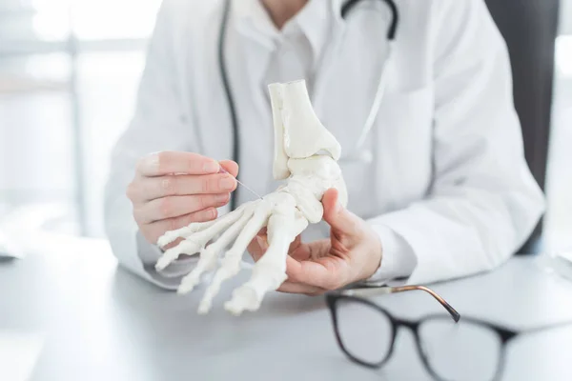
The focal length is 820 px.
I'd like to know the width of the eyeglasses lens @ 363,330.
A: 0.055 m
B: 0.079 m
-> A
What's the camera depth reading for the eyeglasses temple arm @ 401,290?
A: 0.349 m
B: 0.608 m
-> B
